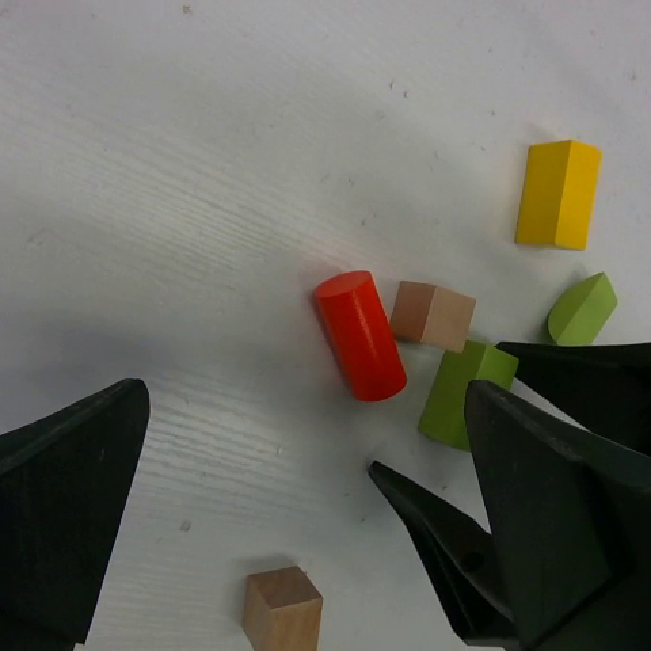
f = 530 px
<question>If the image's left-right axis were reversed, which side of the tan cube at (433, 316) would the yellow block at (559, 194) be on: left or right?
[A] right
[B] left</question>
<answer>[B]</answer>
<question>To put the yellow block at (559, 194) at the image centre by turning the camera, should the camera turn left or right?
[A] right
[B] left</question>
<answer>[A]</answer>
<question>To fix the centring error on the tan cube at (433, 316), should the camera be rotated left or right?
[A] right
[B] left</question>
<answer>[A]</answer>
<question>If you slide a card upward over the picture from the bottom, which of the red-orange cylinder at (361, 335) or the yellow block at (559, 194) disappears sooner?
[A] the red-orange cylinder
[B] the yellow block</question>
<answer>[A]</answer>
